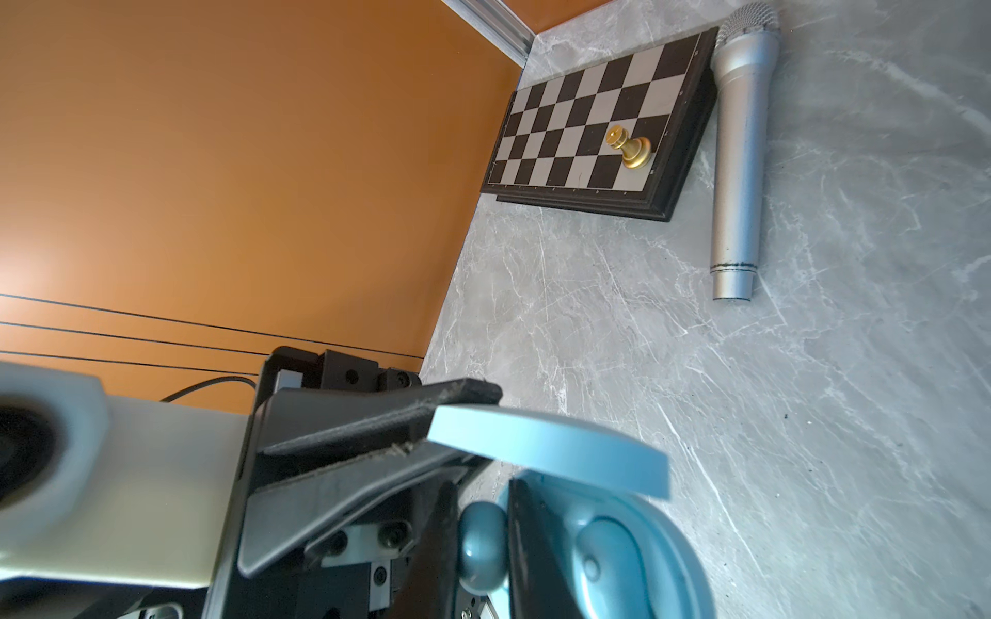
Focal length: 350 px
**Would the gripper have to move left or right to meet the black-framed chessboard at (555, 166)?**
Right

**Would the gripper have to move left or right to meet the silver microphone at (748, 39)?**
Right

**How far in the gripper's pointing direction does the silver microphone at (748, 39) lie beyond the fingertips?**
0.274 m

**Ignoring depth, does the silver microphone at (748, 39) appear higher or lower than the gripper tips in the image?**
Higher

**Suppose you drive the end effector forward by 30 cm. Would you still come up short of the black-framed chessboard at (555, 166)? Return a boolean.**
True

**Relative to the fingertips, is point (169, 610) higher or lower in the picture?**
Lower

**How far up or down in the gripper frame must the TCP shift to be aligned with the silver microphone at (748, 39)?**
0.137 m up

